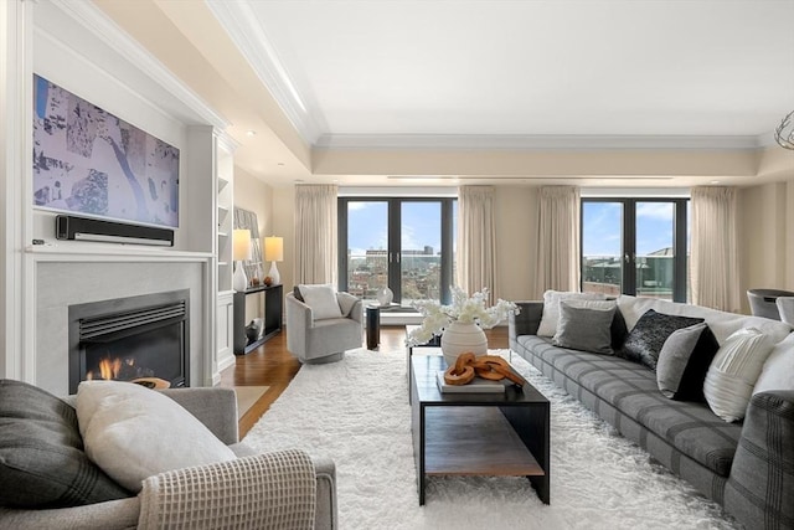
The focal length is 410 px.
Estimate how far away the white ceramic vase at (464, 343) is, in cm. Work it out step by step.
Opposite edges: (441, 344), (487, 344)
Real size ~ 27.7 cm
Apparent size = 487 - 441 = 46 px
Depth = focal length * real size / apparent size = 410 * 27.7 / 46 = 246.9 cm
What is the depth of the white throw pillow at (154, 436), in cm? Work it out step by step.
Opposite edges: (79, 386), (235, 457)
Real size ~ 41.2 cm
Apparent size = sqrt((235 - 79)**2 + (457 - 386)**2) = 171 px
Depth = focal length * real size / apparent size = 410 * 41.2 / 171 = 98.8 cm
